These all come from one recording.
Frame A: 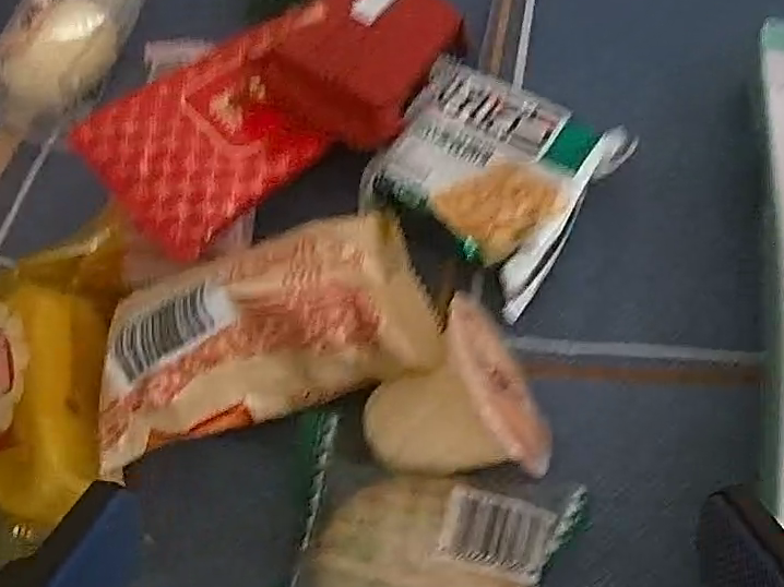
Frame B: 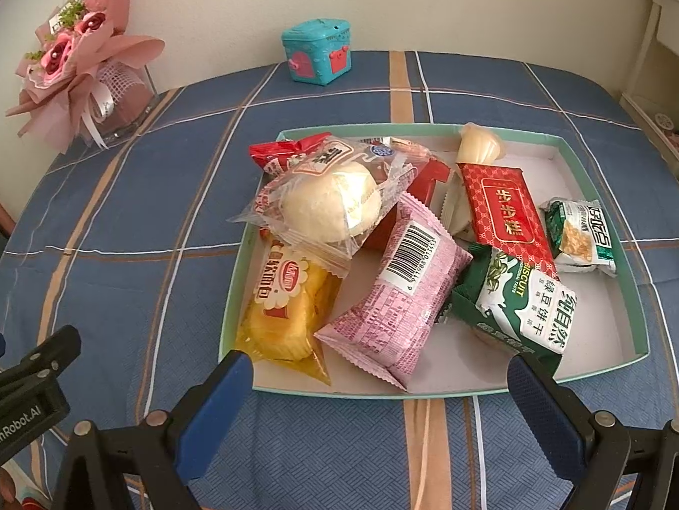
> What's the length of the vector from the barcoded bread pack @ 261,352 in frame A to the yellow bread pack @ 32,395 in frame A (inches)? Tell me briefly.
Estimated: 2.6 inches.
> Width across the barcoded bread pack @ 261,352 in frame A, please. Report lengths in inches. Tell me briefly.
1.9 inches
